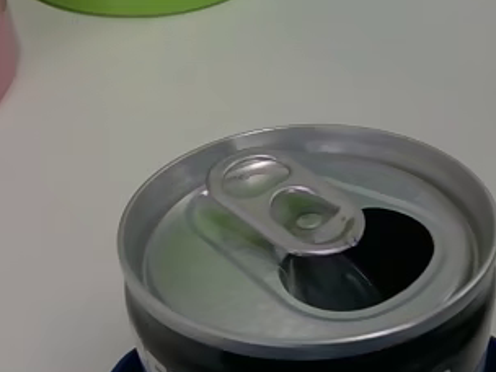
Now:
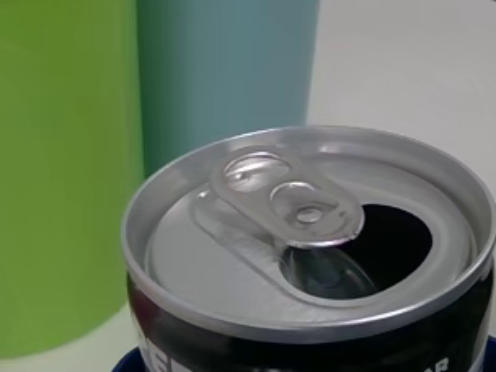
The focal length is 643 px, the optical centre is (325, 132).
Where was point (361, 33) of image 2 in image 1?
out of view
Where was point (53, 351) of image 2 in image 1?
[186, 16]
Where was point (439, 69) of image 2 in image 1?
out of view
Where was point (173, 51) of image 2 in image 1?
out of view
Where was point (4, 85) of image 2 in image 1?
out of view
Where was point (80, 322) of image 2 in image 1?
out of view
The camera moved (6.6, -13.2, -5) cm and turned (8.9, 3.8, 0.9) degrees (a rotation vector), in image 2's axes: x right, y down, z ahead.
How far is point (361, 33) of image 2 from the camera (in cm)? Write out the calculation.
In image 1: out of view, so can't triangulate
Depth ≈ 76.6 cm
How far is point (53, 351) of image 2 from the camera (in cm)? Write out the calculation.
In image 1: (186, 16)
Lens distortion: small
Corrected for the turn = (186, 16) rotated by (-8.9, -3.8, -0.9) degrees = (142, 119)
Shift in y = 119 - 351 = -232 px
Pixels from centre = 119 - 132 = -13 px
Depth = (focal length · move down - pixels from centre · move ahead) / shift = (643 · (-13.2) - (-13) · (-5)) / (-232) = (-8487.6 - 65) / (-232) = -8552.6 / (-232) = 36.9 cm
